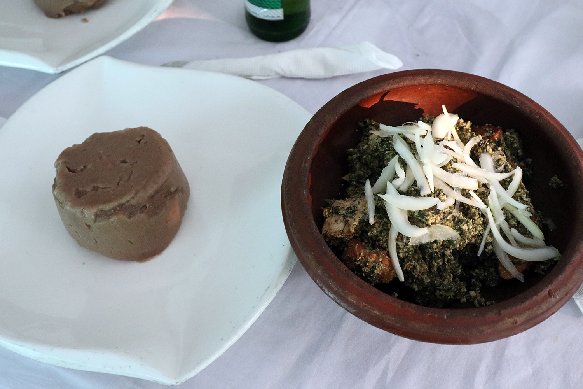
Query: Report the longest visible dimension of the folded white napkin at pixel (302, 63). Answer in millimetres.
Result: Around 213 mm.
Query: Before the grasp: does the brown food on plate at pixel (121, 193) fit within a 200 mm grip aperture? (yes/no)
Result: Yes.
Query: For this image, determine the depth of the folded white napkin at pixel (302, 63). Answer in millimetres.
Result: Around 508 mm.
